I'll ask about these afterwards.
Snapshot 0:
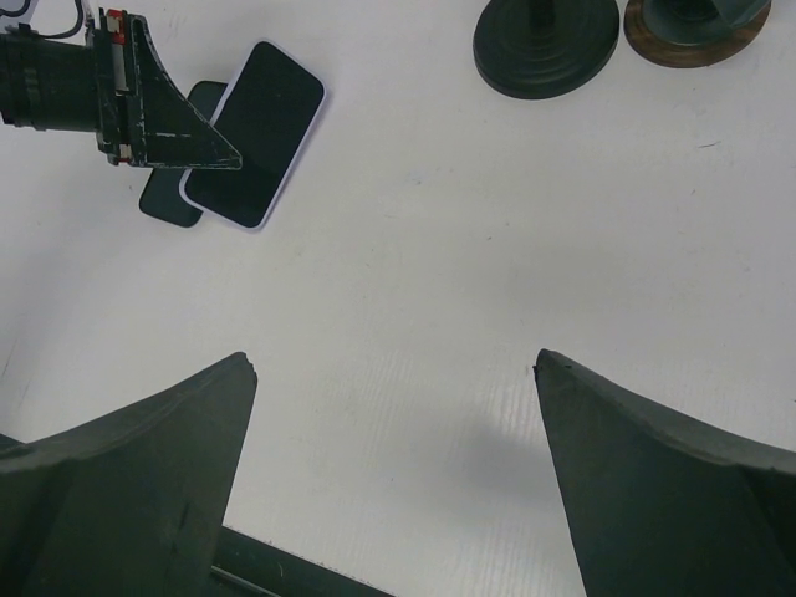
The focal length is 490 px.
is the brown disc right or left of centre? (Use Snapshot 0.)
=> right
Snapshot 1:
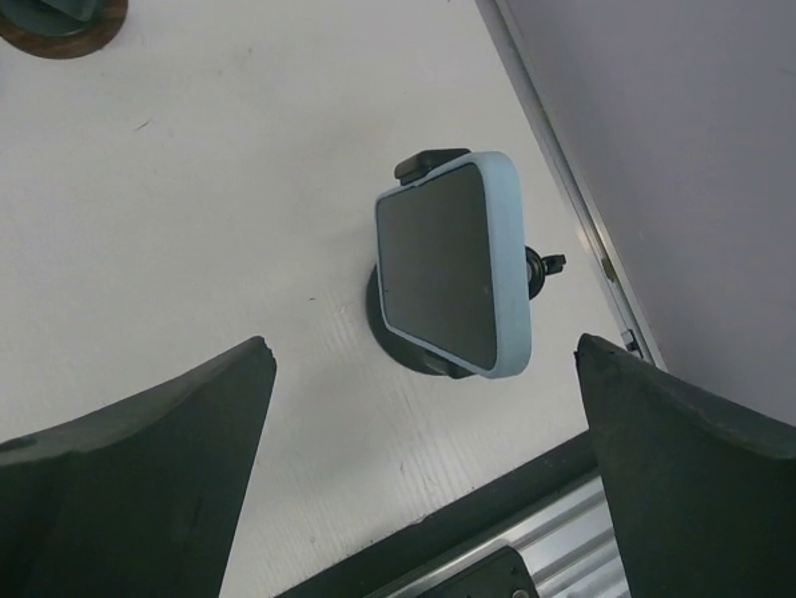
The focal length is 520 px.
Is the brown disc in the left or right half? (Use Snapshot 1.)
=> left
